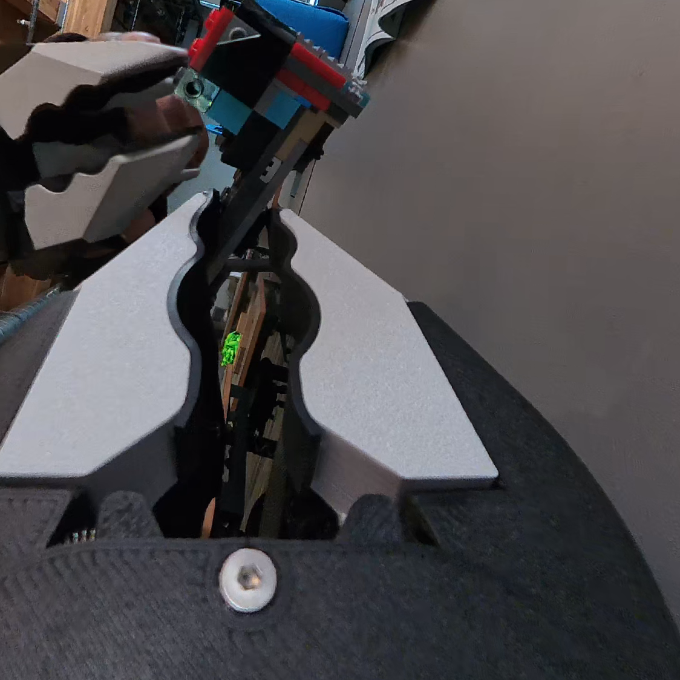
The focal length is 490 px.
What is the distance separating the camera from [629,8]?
13.0 cm

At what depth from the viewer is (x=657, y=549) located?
0.10 m

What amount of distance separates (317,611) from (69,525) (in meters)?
0.03

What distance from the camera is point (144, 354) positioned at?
0.258 ft

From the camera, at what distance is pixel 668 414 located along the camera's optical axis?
0.10 metres

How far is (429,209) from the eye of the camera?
23.4 centimetres

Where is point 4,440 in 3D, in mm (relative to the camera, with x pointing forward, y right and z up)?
(64, -47, -14)

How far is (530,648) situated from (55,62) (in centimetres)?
17.8

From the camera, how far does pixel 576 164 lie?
139mm

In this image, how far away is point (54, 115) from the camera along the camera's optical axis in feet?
0.51

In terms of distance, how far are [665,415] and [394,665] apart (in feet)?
0.24

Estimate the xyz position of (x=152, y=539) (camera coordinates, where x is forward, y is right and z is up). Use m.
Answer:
(0.056, -0.021, -0.021)

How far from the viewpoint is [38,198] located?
6.42 inches

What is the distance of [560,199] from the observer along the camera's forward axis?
143 millimetres

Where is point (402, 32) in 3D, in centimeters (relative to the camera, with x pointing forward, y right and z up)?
(37.3, 5.1, 25.4)
